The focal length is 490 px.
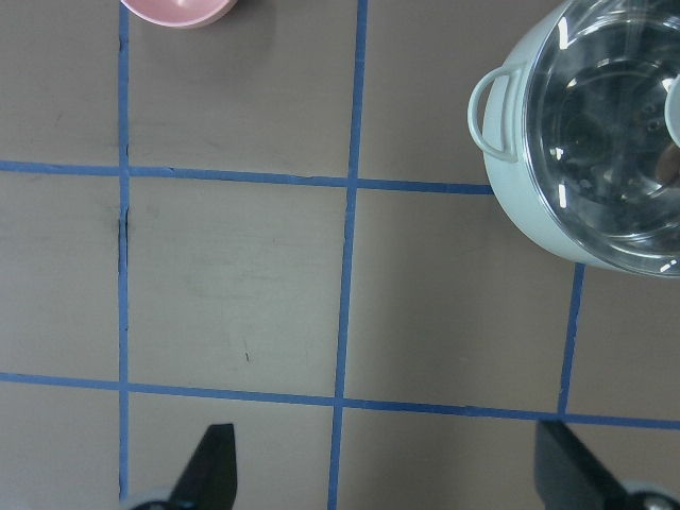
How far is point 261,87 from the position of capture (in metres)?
0.50

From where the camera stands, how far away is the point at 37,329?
545mm

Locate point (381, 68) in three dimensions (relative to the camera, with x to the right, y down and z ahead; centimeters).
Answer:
(3.7, -18.6, 49.1)

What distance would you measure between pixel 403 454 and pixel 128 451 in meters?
0.31

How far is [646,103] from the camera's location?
44.1cm

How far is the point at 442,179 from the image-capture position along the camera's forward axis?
0.50m

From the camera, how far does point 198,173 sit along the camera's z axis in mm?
514

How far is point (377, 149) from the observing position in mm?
502

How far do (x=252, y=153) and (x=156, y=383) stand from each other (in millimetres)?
275

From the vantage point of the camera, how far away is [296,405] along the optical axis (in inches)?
21.32

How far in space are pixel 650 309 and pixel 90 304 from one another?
59.7 cm

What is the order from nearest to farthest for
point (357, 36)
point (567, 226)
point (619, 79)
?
point (567, 226), point (619, 79), point (357, 36)

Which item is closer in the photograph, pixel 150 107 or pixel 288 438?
pixel 150 107

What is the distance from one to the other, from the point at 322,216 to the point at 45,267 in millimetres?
309

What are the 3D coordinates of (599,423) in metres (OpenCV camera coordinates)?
(0.275, 0.182, 0.528)

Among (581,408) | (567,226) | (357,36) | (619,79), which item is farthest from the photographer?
(581,408)

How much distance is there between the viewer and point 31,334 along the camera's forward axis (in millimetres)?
546

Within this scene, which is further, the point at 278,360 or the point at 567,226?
the point at 278,360

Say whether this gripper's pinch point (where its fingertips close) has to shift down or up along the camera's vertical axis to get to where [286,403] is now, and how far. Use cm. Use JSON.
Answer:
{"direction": "down", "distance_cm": 10.6}

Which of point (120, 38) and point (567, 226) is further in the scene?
point (120, 38)

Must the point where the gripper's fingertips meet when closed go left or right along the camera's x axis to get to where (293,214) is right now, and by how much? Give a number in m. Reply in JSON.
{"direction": "left", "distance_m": 0.065}

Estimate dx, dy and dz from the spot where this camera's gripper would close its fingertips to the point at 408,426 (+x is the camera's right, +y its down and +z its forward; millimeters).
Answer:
(58, 131, 378)

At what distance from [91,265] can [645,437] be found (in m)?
0.63

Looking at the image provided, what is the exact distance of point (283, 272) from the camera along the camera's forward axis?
0.52 meters

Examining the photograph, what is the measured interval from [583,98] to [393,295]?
10.18 inches

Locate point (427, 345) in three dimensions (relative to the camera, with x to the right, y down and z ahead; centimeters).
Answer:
(8.9, 9.8, 52.6)

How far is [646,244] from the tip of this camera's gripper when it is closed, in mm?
355
